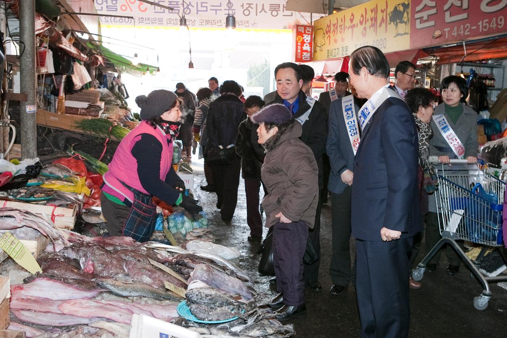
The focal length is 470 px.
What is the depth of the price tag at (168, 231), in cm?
536.7
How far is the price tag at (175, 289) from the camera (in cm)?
306.2
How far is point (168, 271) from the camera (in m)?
3.24
